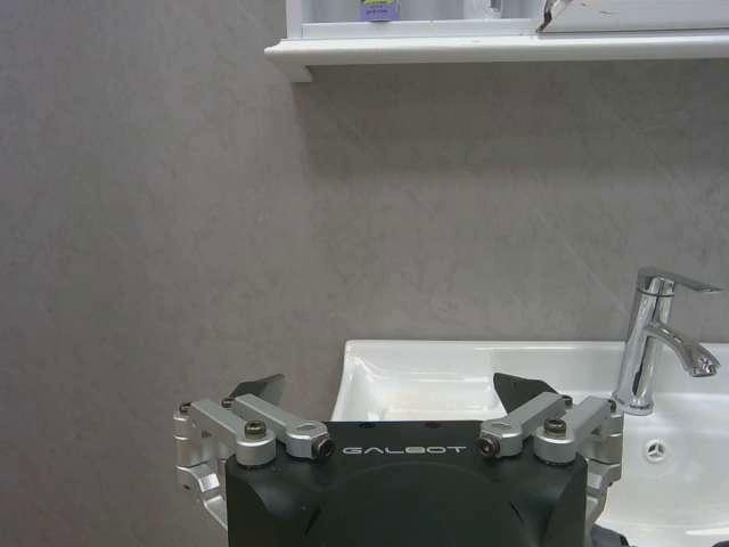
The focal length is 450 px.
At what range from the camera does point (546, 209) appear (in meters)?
0.616

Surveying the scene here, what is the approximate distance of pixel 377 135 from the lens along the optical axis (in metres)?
0.605

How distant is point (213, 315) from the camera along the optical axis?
0.677 m

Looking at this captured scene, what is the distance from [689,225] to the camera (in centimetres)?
61.2

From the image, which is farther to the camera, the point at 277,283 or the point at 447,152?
the point at 277,283

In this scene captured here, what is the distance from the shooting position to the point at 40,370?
713mm

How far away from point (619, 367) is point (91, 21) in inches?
34.16

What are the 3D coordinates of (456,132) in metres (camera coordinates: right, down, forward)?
(0.121, -0.197, 0.599)

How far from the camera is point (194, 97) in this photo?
608 millimetres

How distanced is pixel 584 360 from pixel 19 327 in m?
0.860

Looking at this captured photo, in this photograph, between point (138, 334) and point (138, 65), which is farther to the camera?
point (138, 334)

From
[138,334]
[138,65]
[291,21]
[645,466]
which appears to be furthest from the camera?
[138,334]

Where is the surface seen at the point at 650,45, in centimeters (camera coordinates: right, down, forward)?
(29.5, -24.3, 45.9)

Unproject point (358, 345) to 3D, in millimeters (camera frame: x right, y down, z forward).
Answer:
(-11, 96, 649)

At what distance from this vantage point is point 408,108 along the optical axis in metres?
0.595

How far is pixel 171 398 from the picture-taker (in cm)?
71.3

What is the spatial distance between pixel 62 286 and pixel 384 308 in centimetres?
49.3

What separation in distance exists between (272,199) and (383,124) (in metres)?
0.185

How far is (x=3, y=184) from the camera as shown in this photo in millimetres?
647

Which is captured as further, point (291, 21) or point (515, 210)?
point (515, 210)

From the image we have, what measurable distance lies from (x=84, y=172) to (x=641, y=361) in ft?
2.639

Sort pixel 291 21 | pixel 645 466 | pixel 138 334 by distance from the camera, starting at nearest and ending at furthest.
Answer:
pixel 291 21
pixel 645 466
pixel 138 334

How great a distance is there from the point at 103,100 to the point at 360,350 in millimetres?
500
